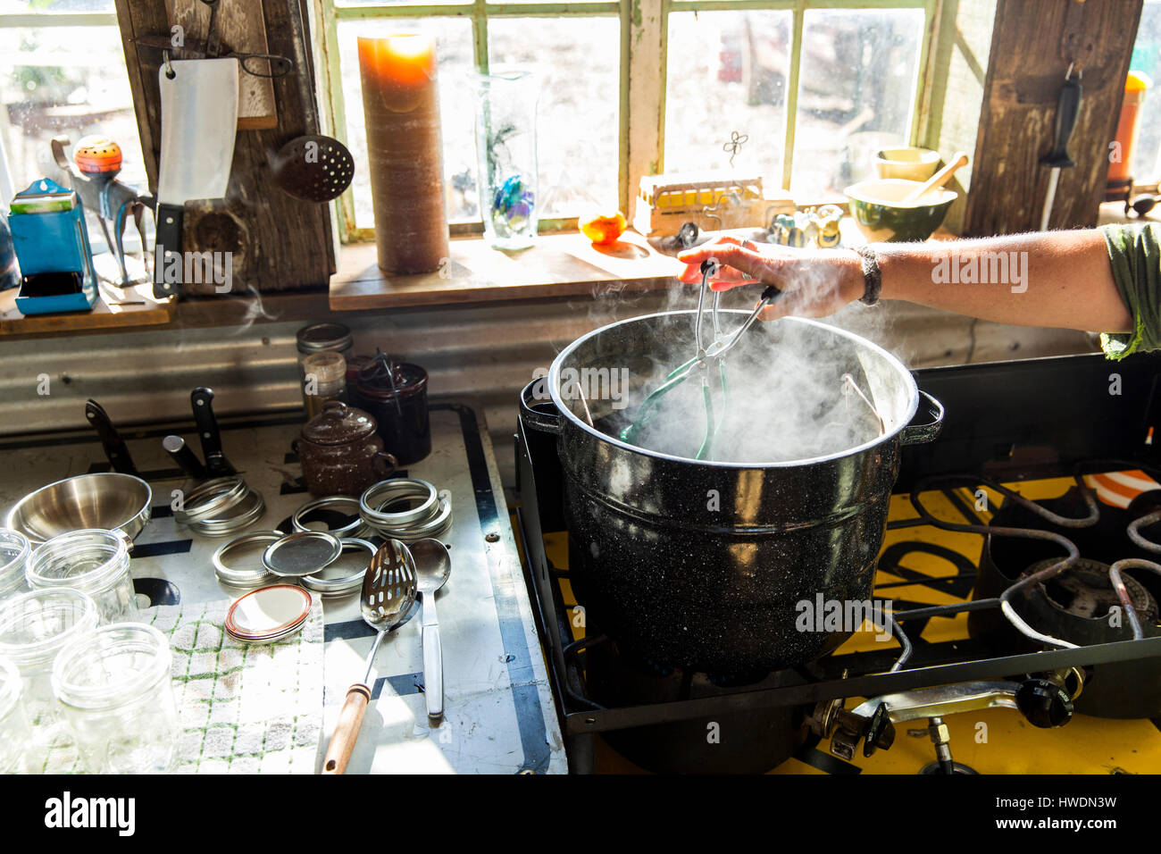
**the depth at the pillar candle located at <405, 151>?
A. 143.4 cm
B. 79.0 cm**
A. 143.4 cm

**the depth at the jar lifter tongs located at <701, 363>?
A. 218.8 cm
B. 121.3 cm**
B. 121.3 cm

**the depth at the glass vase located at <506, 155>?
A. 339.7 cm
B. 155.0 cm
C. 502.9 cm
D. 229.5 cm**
B. 155.0 cm

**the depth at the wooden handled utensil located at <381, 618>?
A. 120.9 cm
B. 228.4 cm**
A. 120.9 cm

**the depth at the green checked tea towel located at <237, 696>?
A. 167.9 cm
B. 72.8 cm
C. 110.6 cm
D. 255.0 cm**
C. 110.6 cm

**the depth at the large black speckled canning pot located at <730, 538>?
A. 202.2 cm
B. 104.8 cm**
B. 104.8 cm

